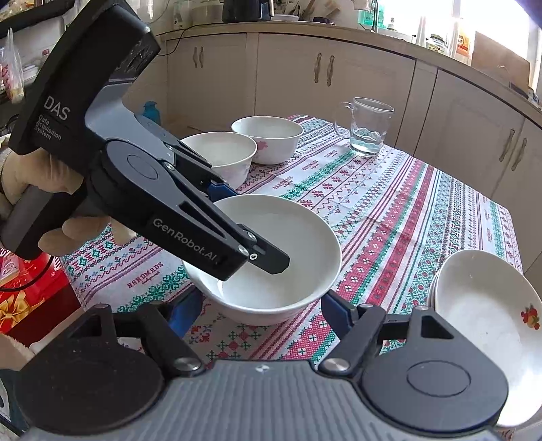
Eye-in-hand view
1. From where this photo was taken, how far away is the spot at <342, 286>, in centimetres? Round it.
22
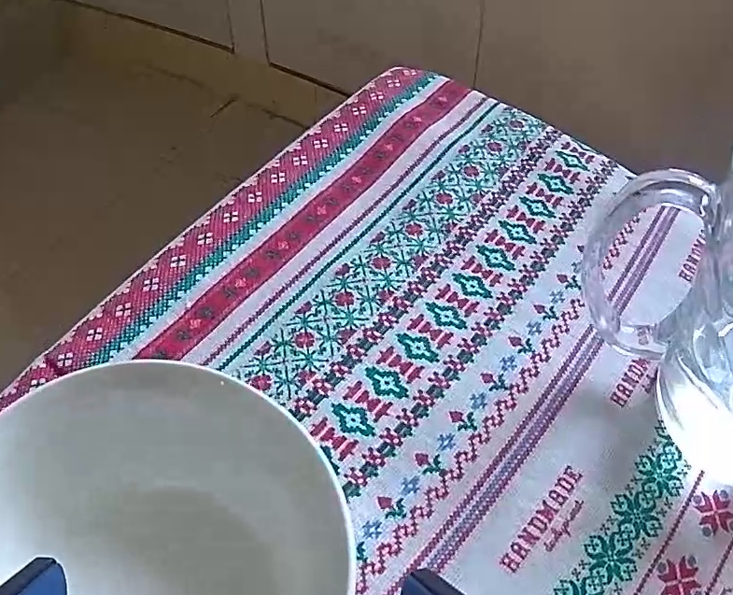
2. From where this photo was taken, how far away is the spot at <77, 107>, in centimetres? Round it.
125
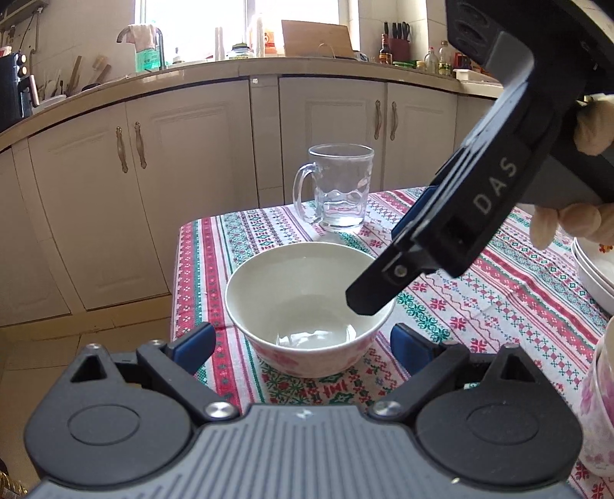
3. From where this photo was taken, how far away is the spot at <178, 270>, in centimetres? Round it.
29
